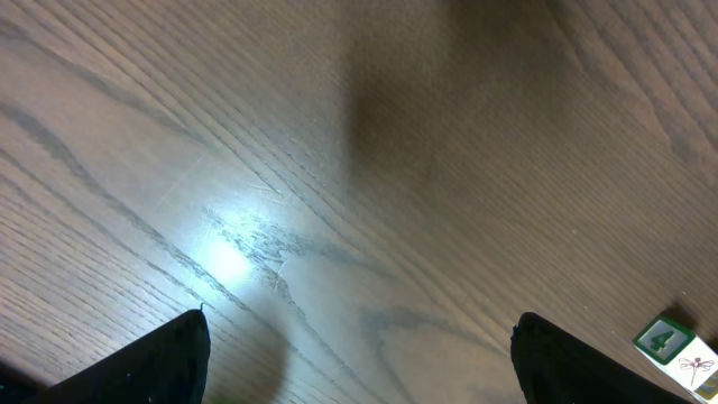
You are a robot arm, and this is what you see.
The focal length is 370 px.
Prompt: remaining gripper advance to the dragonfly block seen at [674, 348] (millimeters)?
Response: Estimated 104 mm.

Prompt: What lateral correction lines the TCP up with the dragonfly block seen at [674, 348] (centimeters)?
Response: Roughly 21.0 cm right for the dragonfly block seen at [674, 348].

